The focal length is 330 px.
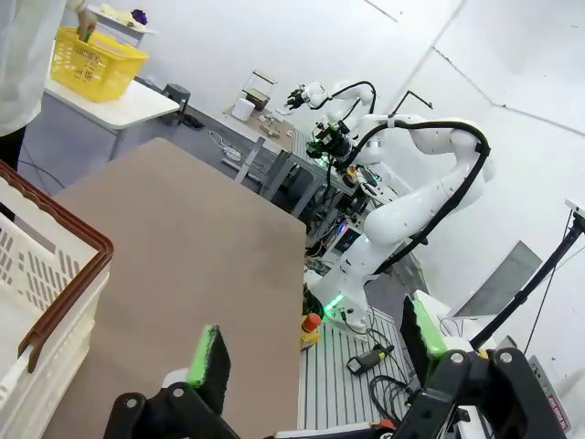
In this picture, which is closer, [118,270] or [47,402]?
[47,402]

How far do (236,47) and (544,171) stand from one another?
327.2 centimetres

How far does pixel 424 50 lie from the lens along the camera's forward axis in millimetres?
3021

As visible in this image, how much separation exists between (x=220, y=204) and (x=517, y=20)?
3892 mm

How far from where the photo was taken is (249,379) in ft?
1.673

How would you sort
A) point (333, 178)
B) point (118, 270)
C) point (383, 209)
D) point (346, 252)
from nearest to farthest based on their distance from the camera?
1. point (118, 270)
2. point (383, 209)
3. point (346, 252)
4. point (333, 178)

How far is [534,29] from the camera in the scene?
2.580 metres

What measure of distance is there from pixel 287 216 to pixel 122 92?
31.36 inches

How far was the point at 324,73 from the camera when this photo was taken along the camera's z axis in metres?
3.319

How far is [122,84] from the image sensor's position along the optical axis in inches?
41.26

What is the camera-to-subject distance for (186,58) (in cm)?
336.5

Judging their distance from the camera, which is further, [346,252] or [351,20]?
[351,20]

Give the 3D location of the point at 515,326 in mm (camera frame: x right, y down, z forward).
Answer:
(1477, 681, 1789)

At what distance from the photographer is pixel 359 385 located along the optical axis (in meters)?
0.830

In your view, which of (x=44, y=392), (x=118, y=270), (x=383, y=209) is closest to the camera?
(x=44, y=392)

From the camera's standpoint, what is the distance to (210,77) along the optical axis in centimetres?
347.2

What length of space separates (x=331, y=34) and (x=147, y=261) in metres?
3.310

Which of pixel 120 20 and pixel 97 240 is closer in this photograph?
pixel 97 240

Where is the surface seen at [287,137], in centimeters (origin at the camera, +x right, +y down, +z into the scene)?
(-4.3, -67.5, 252.4)

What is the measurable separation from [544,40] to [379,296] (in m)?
3.369

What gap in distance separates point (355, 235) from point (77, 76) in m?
2.462

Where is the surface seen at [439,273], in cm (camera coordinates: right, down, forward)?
(147.9, 49.1, 311.7)

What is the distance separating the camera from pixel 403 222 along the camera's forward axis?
0.847 metres
